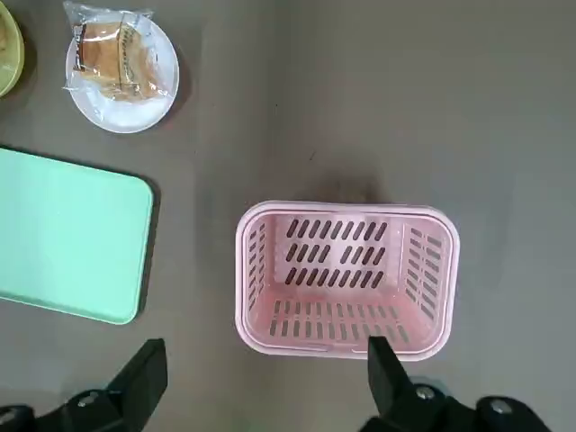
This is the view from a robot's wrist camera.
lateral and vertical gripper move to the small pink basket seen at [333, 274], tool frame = Right: 8 cm, down: 9 cm.
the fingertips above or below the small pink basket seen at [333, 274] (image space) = Below.
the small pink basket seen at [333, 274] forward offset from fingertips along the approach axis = 43 cm.
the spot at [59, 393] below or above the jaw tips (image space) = Below.
